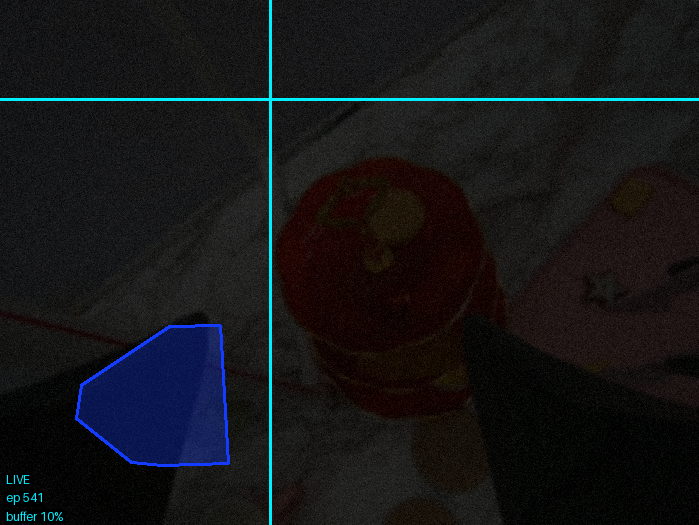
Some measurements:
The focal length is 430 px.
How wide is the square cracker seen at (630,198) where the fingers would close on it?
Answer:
About 3.6 cm.
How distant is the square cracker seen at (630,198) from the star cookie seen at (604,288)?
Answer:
About 12.3 cm.
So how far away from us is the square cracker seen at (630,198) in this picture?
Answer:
About 52.3 cm.
